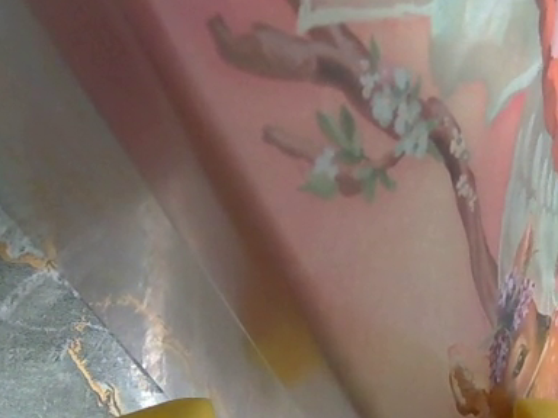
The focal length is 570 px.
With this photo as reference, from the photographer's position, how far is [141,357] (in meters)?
0.140

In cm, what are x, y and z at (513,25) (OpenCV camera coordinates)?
(3.2, -2.5, 7.5)

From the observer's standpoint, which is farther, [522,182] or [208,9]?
[522,182]

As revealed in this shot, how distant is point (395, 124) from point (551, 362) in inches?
2.55

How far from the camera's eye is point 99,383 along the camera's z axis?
0.440 ft

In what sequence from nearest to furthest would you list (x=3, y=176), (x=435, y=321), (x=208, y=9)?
(x=208, y=9), (x=435, y=321), (x=3, y=176)

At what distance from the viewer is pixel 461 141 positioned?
0.069 m

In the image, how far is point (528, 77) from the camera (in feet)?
0.261

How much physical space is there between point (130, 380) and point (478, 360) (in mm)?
90

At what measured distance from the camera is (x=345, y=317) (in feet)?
0.199

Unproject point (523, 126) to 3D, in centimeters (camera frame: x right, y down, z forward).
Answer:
(3.6, -1.2, 8.0)

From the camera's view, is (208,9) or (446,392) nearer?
(208,9)

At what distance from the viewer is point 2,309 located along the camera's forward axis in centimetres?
11.8

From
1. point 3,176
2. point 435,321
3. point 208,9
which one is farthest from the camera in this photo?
point 3,176

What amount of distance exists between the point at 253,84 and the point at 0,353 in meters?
0.094

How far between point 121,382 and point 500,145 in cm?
10.4

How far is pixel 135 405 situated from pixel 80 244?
0.045 metres

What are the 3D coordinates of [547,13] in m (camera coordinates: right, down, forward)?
(0.040, -0.029, 0.081)

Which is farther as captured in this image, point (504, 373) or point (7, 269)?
point (7, 269)

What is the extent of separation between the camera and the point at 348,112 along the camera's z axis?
5.7 cm

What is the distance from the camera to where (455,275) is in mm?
72

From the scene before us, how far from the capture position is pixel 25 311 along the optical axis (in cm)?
12.1

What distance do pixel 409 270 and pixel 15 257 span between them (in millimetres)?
85
